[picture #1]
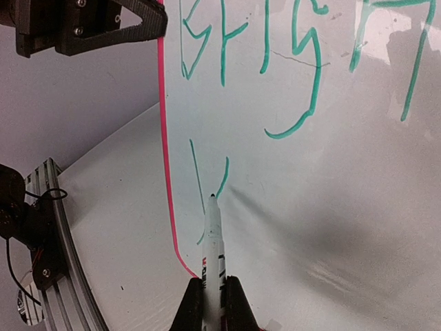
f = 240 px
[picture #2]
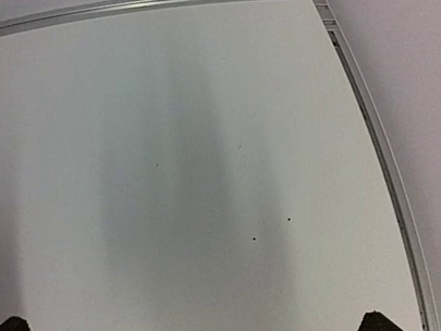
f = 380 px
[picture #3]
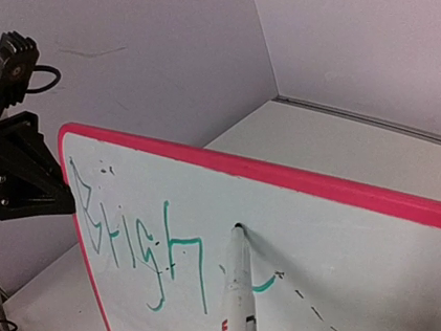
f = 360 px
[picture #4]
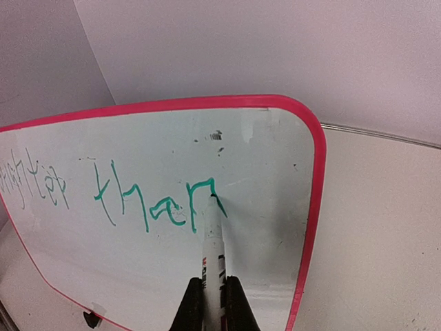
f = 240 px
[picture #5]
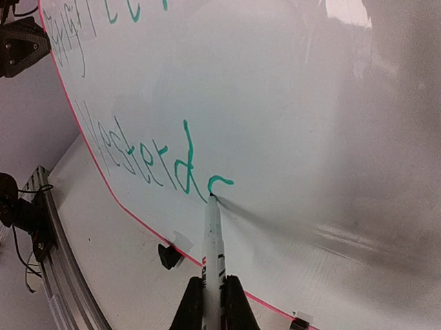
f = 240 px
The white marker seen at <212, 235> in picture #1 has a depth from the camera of eleven centimetres.
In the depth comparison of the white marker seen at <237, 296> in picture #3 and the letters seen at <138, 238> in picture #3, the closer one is the white marker.
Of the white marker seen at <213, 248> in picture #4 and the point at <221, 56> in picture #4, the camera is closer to the white marker seen at <213, 248> in picture #4.
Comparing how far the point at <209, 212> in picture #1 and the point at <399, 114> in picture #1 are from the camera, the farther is the point at <209, 212> in picture #1.
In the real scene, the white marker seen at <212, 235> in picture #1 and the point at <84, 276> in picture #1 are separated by twenty-nine centimetres, point to point.
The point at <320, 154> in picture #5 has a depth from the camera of seven centimetres.
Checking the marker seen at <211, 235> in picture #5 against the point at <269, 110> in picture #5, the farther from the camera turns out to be the marker seen at <211, 235> in picture #5.
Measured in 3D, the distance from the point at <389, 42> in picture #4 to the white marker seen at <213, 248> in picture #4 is fifty-four centimetres.
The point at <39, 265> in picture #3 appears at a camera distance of fifty-nine centimetres.
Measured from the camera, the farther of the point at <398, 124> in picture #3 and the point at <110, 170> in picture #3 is the point at <398, 124> in picture #3.
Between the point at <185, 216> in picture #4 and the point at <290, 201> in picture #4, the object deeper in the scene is the point at <185, 216> in picture #4.
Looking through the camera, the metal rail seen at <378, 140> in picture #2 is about thirty-eight centimetres away.
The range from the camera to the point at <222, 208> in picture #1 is sixteen centimetres.
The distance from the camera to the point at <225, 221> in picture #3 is fourteen centimetres.
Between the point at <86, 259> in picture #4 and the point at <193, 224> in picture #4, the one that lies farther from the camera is the point at <86, 259> in picture #4.
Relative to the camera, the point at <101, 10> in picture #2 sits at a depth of forty-four centimetres.
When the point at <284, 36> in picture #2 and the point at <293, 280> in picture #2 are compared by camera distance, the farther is the point at <284, 36> in picture #2.
